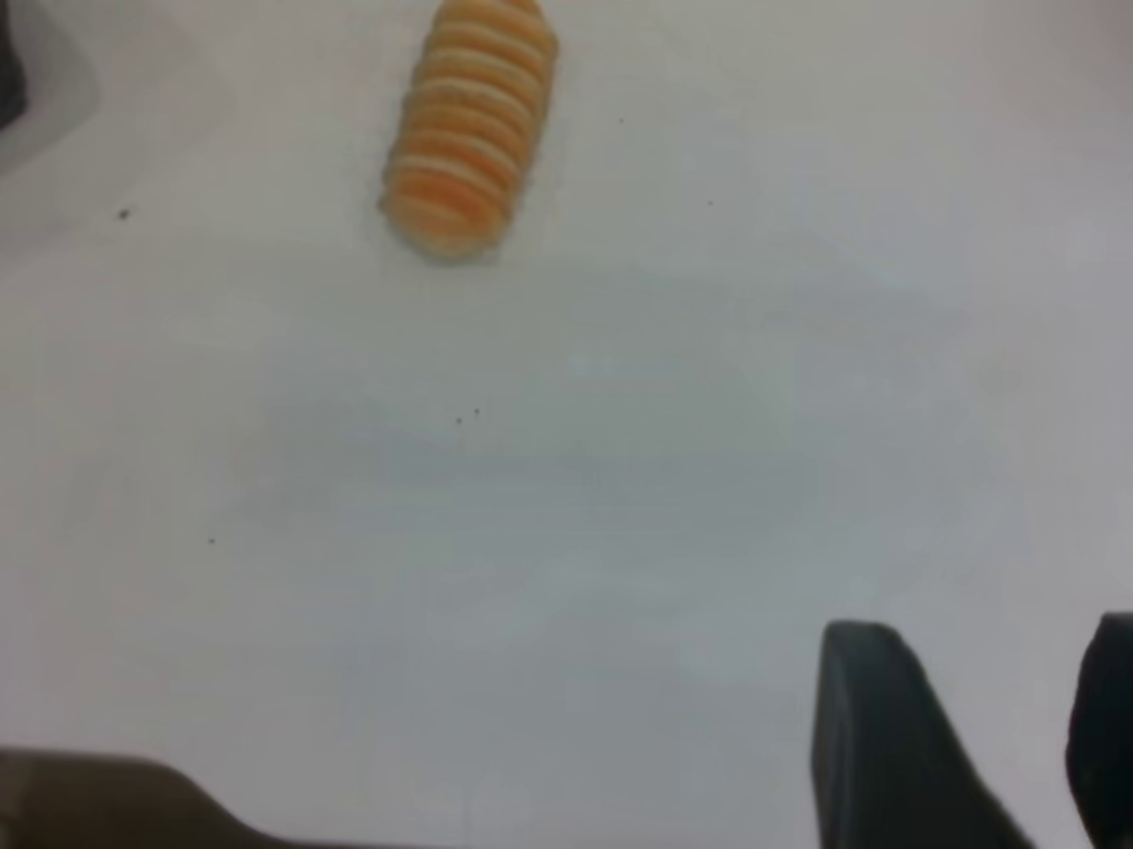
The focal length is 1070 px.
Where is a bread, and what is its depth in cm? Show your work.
Position in the image: (478, 98)
Edge pixels: (404, 104), (535, 142)
Apparent size = √((535 - 404)² + (142 - 104)²) = 136 px
True size ≈ 6.2 cm
Depth = focal length · true size / apparent size = 1070 · 6.2 / 136 = 48.8 cm
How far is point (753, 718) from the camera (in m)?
0.415
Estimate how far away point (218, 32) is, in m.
0.560
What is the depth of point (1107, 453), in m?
0.465
